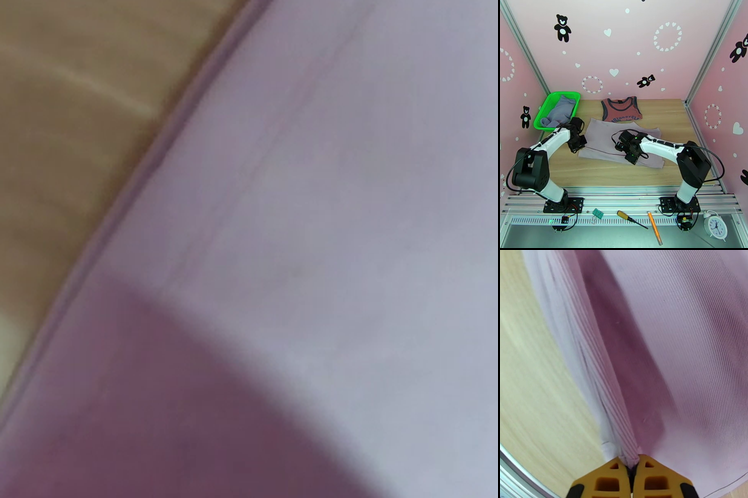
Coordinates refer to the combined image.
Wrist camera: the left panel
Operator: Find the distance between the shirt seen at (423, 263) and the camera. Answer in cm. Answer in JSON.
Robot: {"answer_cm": 14.0}
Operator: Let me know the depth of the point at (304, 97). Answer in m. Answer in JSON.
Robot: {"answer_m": 0.123}
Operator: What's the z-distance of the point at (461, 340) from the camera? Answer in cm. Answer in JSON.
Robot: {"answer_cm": 14.9}
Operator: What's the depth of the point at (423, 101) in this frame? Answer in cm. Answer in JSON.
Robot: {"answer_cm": 13.0}
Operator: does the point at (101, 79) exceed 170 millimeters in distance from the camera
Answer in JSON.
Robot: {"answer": false}
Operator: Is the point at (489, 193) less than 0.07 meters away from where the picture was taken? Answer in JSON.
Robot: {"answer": false}
